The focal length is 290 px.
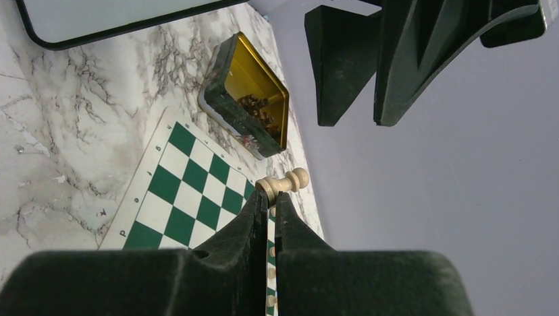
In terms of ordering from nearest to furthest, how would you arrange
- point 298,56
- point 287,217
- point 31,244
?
1. point 287,217
2. point 31,244
3. point 298,56

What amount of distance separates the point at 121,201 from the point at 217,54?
31.8 centimetres

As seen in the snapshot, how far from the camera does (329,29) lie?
0.186m

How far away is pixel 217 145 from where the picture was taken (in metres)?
0.454

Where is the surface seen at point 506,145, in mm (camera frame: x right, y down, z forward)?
(420, -22, 532)

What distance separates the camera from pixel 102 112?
31.0cm

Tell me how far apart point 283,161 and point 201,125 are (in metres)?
0.232

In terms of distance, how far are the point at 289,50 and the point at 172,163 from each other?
1.823 ft

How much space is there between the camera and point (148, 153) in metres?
0.342

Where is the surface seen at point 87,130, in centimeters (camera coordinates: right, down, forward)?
(-19.1, -2.7, 29.1)

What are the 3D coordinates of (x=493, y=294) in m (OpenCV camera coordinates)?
(0.388, 0.248, 0.518)

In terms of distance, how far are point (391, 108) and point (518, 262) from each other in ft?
1.814

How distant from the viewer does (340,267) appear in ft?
0.106

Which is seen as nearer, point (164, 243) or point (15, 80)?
point (15, 80)

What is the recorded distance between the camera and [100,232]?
0.271m

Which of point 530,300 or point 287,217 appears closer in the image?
point 287,217

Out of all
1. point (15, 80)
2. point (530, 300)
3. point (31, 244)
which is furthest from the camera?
point (530, 300)

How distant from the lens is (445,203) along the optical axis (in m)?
0.573

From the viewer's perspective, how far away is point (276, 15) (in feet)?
2.762

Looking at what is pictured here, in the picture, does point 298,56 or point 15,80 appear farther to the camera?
point 298,56

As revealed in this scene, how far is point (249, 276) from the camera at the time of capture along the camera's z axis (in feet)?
0.217

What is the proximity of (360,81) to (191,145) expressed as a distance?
0.274m

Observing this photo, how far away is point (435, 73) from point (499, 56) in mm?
540
